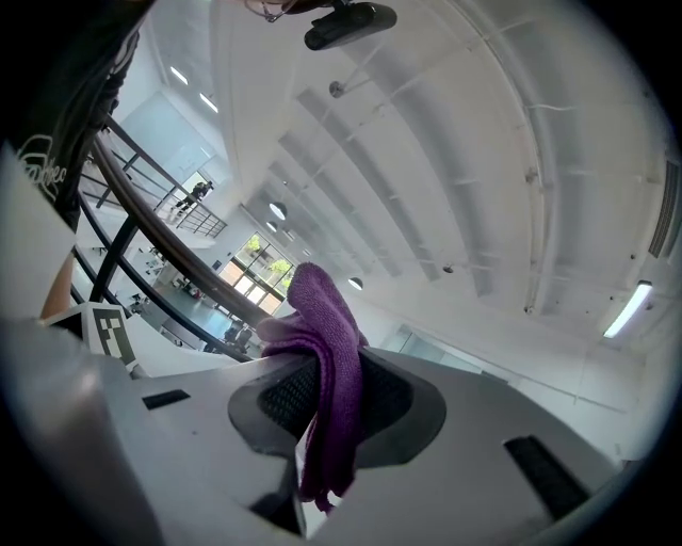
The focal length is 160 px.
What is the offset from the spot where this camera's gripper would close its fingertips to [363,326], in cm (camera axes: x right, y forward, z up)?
(89.3, 570.4, -208.4)

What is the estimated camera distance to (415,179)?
2562mm

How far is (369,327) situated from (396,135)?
5.556 m

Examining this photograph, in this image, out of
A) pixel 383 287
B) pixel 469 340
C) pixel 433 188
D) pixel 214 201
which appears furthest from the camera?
pixel 383 287

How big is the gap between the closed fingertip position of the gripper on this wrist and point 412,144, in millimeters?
2994

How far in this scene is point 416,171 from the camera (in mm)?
2401

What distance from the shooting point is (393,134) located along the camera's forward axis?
2091 mm

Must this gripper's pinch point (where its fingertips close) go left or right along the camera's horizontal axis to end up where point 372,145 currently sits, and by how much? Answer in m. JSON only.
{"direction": "right", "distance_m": 0.606}

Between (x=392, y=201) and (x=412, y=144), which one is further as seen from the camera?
(x=392, y=201)

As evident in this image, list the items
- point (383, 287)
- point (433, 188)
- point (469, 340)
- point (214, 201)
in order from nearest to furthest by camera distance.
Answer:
point (433, 188)
point (469, 340)
point (214, 201)
point (383, 287)

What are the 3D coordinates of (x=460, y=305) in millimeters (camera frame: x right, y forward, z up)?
(3239, 3687, -959)

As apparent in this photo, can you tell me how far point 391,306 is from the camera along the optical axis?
5.379 m

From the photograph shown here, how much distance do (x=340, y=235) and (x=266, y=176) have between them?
3.475 m

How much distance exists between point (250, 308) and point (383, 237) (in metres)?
4.599

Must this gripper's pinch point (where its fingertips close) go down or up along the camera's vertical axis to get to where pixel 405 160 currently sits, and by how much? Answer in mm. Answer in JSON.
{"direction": "up", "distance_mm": 1949}

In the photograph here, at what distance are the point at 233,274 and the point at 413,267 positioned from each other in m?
7.644

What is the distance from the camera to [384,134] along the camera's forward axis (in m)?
2.198

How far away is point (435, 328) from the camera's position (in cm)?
390.2

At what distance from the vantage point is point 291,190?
514.8cm

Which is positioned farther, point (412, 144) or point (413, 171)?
point (413, 171)

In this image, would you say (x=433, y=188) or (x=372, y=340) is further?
(x=372, y=340)

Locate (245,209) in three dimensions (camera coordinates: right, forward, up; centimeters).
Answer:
(-424.7, 638.8, 271.0)

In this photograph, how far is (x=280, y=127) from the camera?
3.068m

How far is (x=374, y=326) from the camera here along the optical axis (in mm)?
5527

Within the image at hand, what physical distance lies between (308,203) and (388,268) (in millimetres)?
3577

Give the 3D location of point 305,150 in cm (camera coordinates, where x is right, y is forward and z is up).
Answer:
(-92.6, 365.7, 315.6)

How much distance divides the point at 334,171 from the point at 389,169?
5.140 ft
